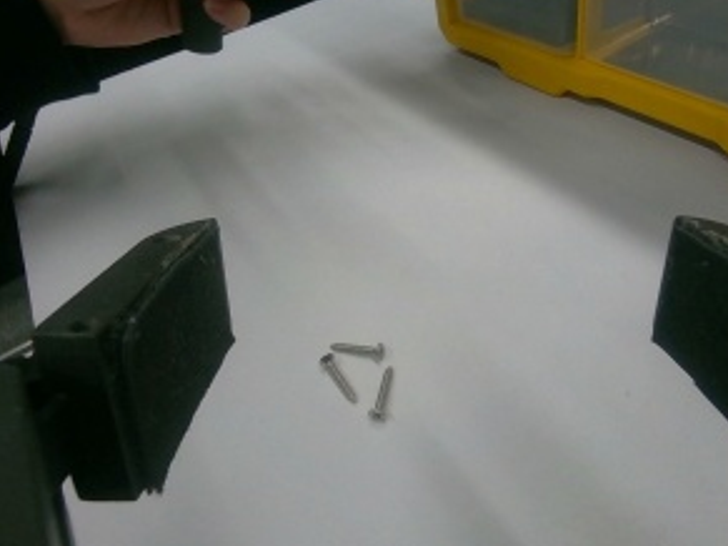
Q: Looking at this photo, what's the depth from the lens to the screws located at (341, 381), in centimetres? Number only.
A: 22.0
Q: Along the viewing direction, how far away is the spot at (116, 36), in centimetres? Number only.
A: 34.7
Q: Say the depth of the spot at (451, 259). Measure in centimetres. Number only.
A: 25.7
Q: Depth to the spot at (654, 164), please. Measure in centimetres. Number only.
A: 27.2
